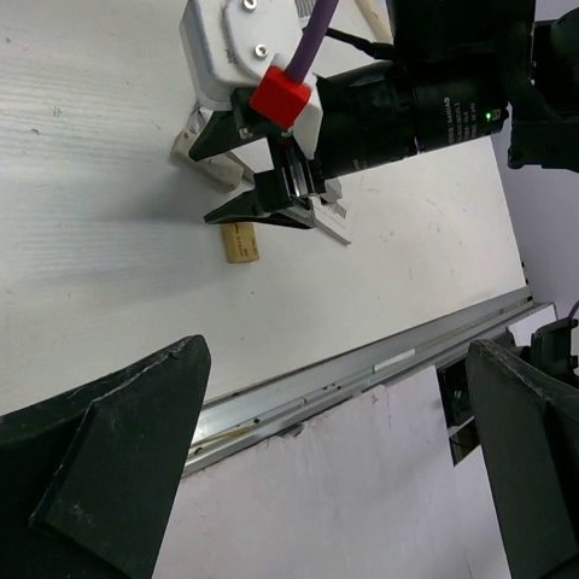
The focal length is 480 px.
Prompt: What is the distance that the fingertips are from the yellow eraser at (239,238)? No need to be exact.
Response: around 24 cm

